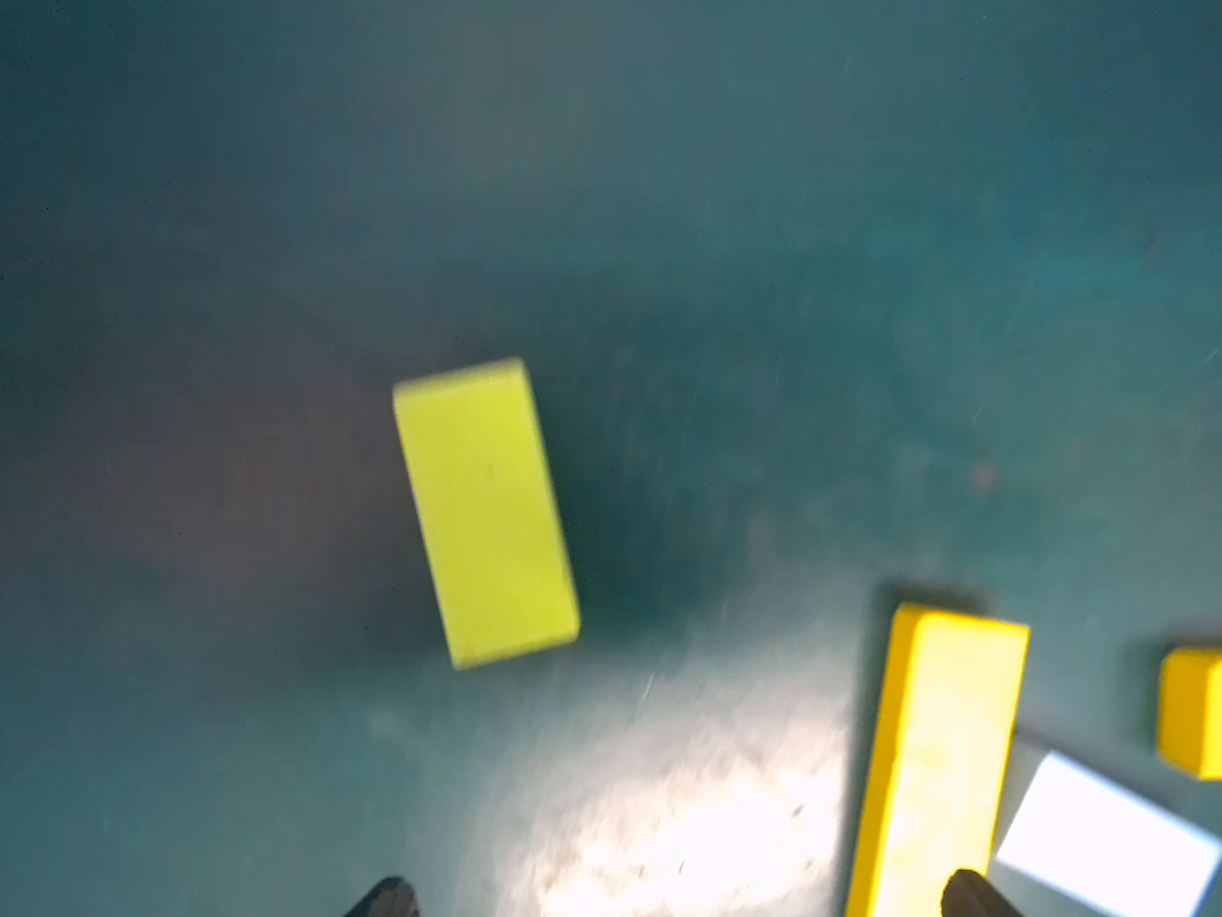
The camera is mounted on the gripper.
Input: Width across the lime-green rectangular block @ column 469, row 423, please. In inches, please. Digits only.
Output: 1.2
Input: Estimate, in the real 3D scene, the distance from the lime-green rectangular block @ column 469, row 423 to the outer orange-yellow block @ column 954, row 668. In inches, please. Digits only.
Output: 5.2
